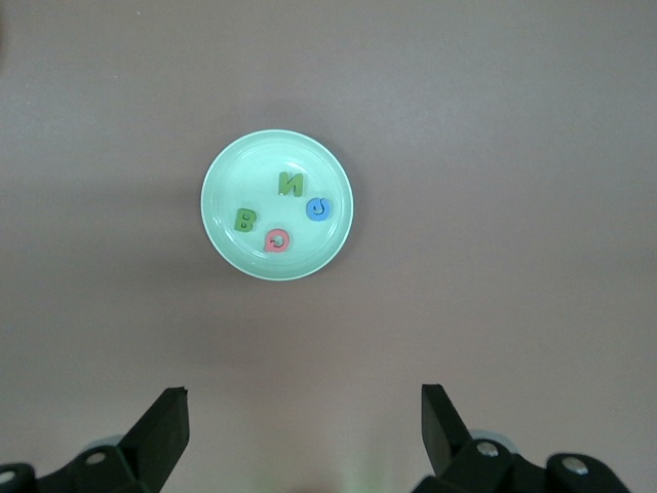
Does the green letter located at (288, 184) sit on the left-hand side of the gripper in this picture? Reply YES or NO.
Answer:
YES
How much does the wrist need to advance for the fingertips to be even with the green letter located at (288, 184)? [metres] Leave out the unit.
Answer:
0.380
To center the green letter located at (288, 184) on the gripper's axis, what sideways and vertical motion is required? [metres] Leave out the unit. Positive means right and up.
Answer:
(-0.041, 0.101)
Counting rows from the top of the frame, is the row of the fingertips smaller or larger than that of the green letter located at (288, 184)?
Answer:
larger
